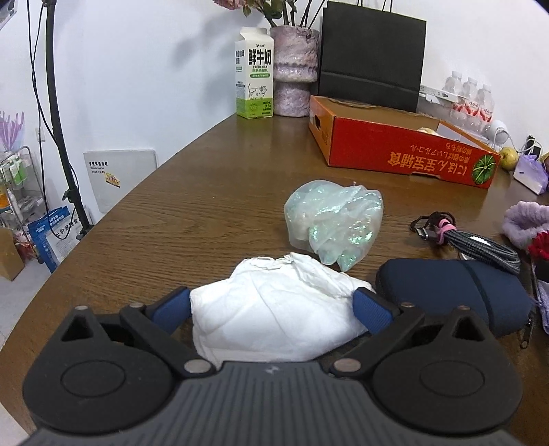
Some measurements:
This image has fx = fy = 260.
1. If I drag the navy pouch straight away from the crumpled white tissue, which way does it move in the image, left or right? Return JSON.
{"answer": "right"}
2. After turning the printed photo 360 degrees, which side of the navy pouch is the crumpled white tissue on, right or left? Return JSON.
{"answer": "left"}
